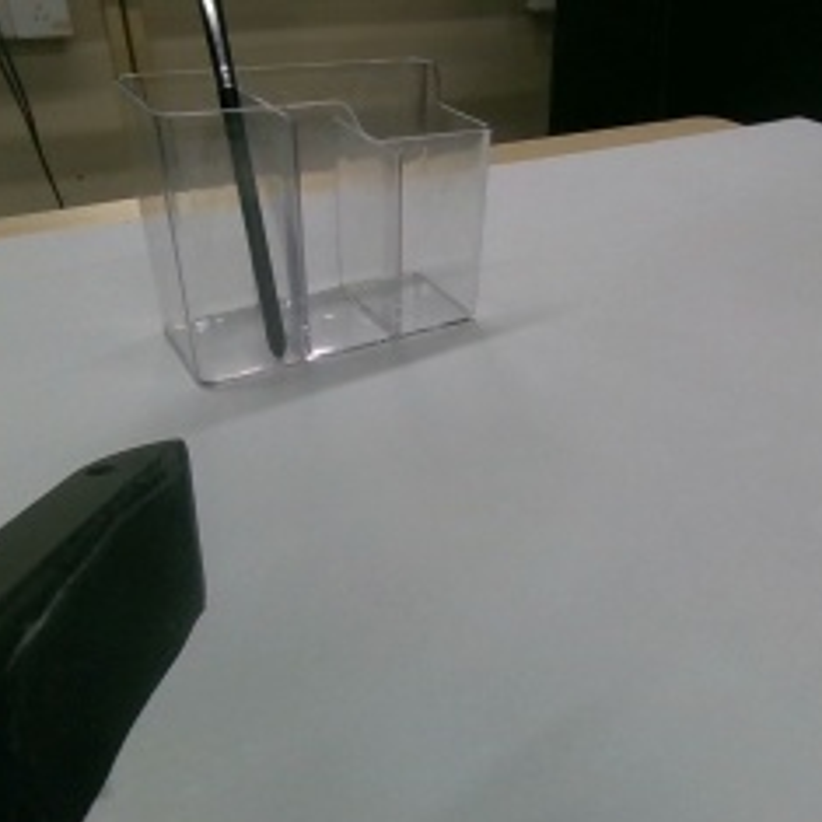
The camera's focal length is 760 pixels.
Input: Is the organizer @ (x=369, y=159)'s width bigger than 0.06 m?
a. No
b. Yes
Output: b.
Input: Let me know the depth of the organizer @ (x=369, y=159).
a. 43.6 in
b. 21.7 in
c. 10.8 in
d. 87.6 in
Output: c.
